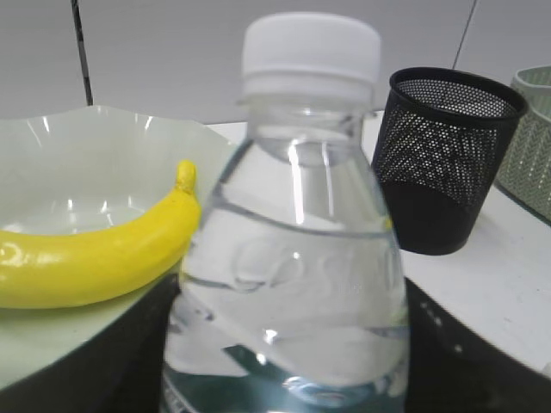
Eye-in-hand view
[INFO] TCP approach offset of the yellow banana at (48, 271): 70 mm
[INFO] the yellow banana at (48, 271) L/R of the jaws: Left
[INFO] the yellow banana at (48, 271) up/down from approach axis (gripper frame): 33 mm down
